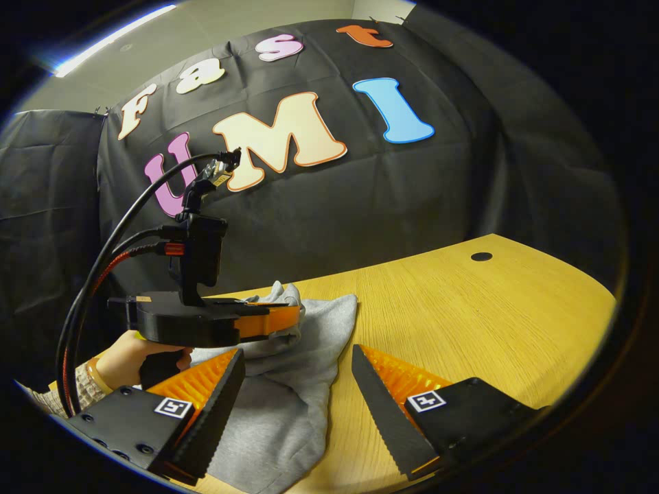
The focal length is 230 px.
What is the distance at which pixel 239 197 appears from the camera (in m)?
0.622

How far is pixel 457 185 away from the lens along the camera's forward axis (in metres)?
0.572

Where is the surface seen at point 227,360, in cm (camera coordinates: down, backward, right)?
(8.4, -11.4, -6.3)

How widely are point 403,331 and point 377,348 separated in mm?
49

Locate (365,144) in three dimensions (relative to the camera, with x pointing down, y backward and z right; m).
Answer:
(-0.337, -0.574, 0.116)

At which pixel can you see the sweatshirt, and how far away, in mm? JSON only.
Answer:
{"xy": [288, 398], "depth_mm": 196}

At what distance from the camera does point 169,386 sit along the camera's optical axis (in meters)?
0.067

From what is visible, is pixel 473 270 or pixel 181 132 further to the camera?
pixel 181 132

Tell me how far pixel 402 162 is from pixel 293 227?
39.3cm

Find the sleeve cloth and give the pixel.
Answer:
[285,294]

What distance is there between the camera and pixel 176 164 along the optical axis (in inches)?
23.87

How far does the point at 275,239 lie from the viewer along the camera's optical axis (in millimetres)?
646

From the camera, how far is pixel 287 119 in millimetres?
568

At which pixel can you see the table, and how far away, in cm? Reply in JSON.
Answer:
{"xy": [473, 322], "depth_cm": 25.0}

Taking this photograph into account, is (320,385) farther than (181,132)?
No

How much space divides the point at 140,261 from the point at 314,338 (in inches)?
34.93

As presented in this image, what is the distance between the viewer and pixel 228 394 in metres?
0.085

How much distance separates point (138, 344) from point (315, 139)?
66.1cm

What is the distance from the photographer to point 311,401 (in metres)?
0.178

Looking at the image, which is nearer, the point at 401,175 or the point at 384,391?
the point at 384,391
